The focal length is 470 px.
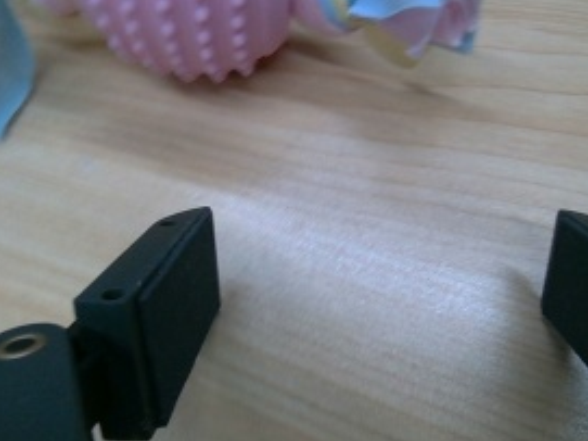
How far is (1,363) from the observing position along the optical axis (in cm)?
6.0

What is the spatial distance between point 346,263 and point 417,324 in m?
0.02

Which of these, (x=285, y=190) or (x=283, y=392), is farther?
(x=285, y=190)

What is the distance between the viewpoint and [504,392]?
0.09 meters

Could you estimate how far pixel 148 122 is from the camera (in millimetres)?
134

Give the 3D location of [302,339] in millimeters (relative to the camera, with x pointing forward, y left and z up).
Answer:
(102, -2, -26)

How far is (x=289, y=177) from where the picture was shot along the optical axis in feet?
0.40

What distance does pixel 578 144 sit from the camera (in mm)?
120

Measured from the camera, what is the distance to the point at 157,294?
2.70 inches

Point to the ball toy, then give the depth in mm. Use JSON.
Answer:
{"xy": [196, 18], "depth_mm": 107}

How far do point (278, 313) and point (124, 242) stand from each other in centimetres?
4.1

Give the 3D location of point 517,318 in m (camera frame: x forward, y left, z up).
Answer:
(0.100, -0.050, -0.022)

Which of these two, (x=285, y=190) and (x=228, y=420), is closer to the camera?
(x=228, y=420)

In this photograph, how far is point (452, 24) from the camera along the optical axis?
100 mm

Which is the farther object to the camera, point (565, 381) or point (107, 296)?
point (565, 381)

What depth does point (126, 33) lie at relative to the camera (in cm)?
11.4

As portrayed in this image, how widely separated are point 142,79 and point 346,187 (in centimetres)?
6.9

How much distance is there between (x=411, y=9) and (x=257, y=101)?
5.4 centimetres
